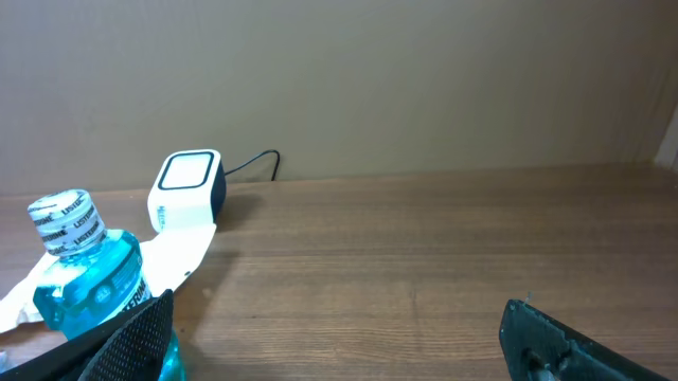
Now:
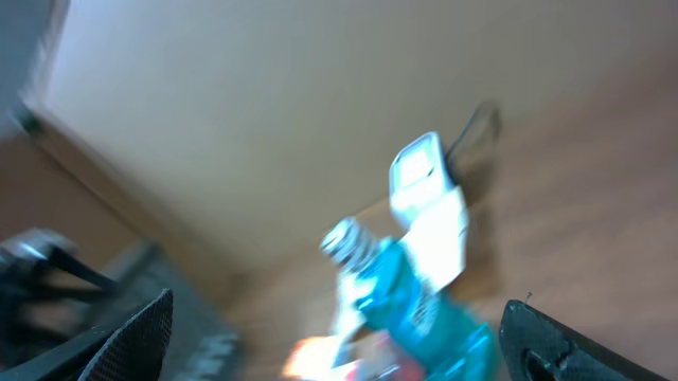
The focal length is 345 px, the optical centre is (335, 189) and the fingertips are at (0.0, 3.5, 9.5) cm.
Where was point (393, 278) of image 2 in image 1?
[107, 274]
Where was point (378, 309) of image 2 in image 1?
[68, 305]
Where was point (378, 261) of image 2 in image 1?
[96, 251]
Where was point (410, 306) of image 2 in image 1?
[110, 310]
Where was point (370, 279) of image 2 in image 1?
[73, 268]
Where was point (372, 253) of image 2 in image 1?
[94, 239]
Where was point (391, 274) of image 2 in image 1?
[107, 269]
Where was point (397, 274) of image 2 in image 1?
[111, 272]
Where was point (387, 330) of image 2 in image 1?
[62, 335]
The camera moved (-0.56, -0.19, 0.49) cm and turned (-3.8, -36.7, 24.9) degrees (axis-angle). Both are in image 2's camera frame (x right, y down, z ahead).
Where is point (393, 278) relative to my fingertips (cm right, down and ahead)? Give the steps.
Match in image 1: (107, 274)
Lens distortion: small
Without the rotation = (107, 274) rotated by (3.8, 36.7, -24.9) degrees = (392, 270)
Parallax in y = 270 − 278 = -8 px, too small to triangulate
Depth by eye ≈ 24.9 cm
Right of the camera = (x − centre x) × depth ÷ focal length = (393 − 335) × 24.9 ÷ 345 = 4.2 cm
Down from the camera = (y − centre y) × depth ÷ focal length = (278 − 189) × 24.9 ÷ 345 = 6.4 cm
Offset = (right, down, depth) − fingertips = (4.2, 6.4, 24.9) − (0.0, 3.5, 9.5) = (4.2, 2.9, 15.4) cm
Between the fingers? no
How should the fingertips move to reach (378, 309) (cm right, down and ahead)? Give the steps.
Match in image 1: (68, 305)
Lens distortion: small
Without the rotation = (68, 305) rotated by (3.8, 36.7, -24.9) degrees = (377, 301)
Parallax in y = 301 − 309 = -8 px, too small to triangulate
Depth by eye ≈ 24.0 cm
Right of the camera = (x − centre x) × depth ÷ focal length = (378 − 335) × 24.0 ÷ 345 = 3.0 cm
Down from the camera = (y − centre y) × depth ÷ focal length = (309 − 189) × 24.0 ÷ 345 = 8.3 cm
Offset = (right, down, depth) − fingertips = (3.0, 8.3, 24.0) − (0.0, 3.5, 9.5) = (3.0, 4.8, 14.5) cm
Between the fingers? no
